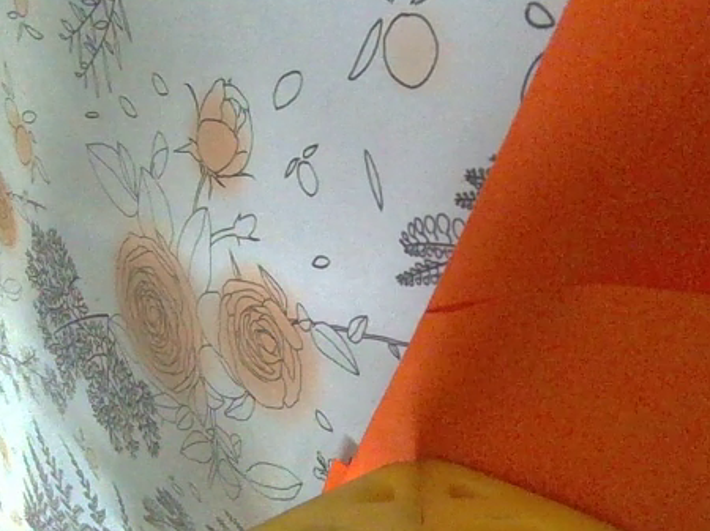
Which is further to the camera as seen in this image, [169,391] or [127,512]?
[127,512]

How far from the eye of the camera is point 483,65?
7.0cm

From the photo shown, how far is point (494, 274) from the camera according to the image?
0.238ft

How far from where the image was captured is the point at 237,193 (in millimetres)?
113

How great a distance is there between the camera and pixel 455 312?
0.259 ft

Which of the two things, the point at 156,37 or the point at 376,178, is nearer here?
the point at 376,178

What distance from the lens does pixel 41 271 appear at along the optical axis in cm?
20.4

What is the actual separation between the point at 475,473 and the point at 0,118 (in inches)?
7.23

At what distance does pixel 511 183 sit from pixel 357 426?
0.054 metres

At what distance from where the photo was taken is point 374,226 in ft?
0.294

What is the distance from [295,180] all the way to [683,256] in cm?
6.2

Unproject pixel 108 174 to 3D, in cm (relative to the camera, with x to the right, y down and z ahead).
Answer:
(-5.8, -2.2, 15.1)

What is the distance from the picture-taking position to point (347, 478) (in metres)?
0.105

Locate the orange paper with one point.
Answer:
(695, 241)

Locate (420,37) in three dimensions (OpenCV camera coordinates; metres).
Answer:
(0.008, -0.028, 0.076)

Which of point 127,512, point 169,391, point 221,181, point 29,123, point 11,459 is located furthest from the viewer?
point 11,459

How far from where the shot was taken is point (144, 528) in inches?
7.62
